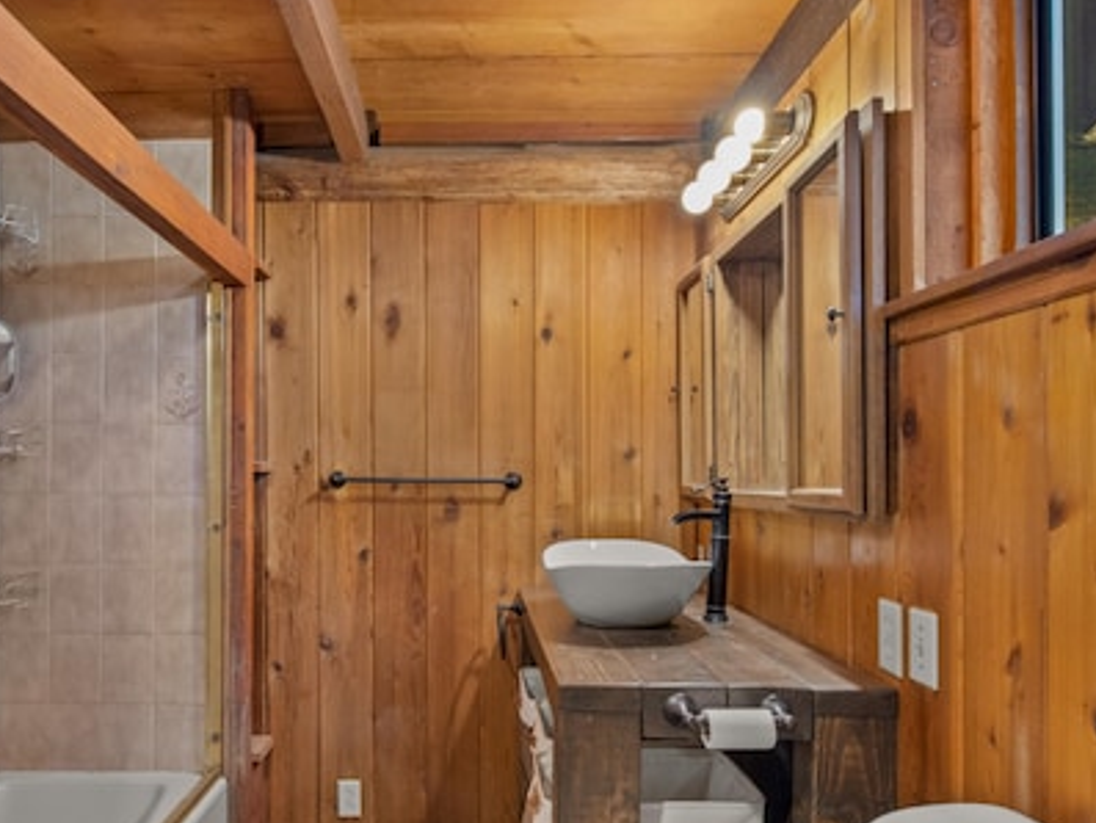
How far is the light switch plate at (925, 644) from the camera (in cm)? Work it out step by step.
Edges: (924, 608), (923, 687)
Real span ≈ 12.2 cm
Span in pixels = sqrt((924 - 923)^2 + (687 - 608)^2) = 79 px
Focal length ≈ 770 px
Depth = focal length * real span / span in pixels = 770 * 12.2 / 79 = 118.9 cm
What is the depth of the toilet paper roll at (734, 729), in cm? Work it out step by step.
Edges: (700, 736), (778, 735)
Real span ≈ 12.0 cm
Span in pixels = sqrt((778 - 700)^2 + (736 - 735)^2) = 78 px
Depth = focal length * real span / span in pixels = 770 * 12.0 / 78 = 118.5 cm
